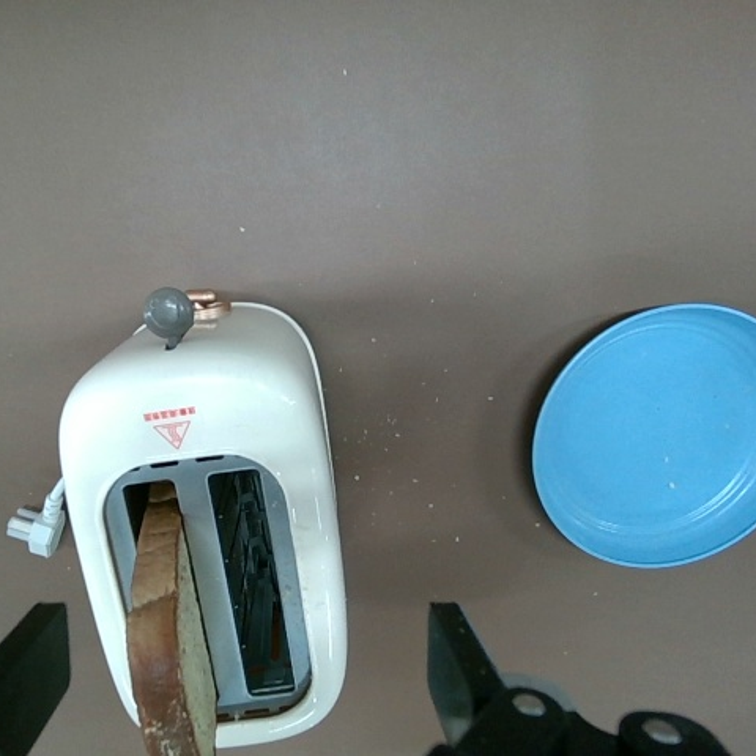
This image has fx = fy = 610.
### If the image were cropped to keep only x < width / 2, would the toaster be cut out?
no

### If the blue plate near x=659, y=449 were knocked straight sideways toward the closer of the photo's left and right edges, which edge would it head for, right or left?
right

